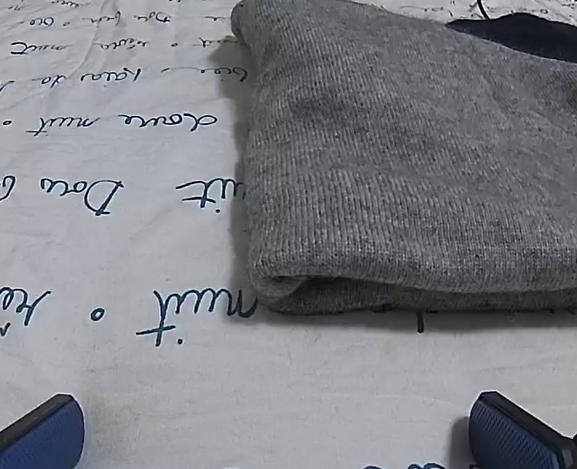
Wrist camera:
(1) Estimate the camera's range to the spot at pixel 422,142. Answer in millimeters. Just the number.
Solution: 213
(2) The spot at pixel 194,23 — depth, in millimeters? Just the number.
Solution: 433
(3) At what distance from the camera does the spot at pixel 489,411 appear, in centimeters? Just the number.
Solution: 12.7
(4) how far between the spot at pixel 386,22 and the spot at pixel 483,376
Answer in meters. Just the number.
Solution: 0.200
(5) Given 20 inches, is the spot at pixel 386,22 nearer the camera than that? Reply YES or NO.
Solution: YES
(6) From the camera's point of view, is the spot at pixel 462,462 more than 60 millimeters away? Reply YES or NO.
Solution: YES
